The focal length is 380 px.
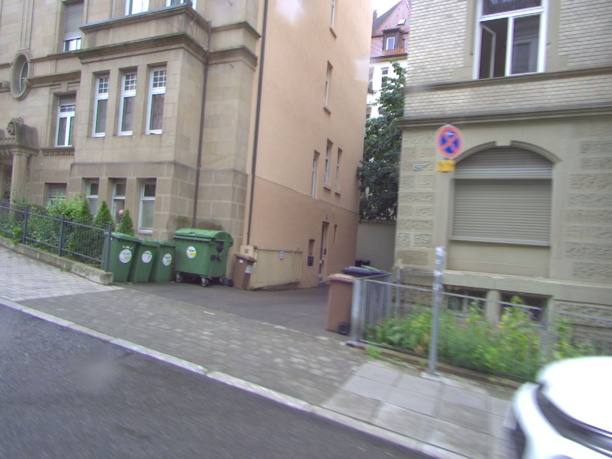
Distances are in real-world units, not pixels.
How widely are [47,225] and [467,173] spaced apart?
34.8 ft

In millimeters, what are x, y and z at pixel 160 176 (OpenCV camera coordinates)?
(-3996, -1393, 10526)

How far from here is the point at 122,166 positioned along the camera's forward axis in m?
11.1

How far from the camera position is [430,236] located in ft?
27.9

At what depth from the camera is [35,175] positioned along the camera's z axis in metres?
14.3

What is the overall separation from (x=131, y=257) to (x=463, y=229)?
7.55m

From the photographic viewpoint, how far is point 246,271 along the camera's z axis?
10.6m

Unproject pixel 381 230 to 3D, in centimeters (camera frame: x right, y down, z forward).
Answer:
(579, 6, 2864)

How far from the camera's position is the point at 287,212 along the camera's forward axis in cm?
1376

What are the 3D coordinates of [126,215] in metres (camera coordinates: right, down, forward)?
(-4.52, -0.33, 9.66)

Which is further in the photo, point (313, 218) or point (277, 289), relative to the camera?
point (313, 218)

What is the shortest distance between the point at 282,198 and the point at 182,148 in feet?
12.7

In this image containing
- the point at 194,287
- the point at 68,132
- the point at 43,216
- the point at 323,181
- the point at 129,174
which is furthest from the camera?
the point at 323,181

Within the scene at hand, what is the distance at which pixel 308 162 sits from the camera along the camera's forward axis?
1538cm

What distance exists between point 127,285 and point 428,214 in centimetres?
688

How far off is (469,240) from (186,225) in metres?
7.54

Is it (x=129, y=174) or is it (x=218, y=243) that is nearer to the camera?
(x=218, y=243)

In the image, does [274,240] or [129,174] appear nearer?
[129,174]

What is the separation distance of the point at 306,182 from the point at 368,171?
8.71m

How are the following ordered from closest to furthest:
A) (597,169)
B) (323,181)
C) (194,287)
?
(597,169) → (194,287) → (323,181)

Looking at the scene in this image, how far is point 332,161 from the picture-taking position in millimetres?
17813

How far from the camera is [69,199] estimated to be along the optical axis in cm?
1197

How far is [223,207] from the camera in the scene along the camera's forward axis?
1082cm
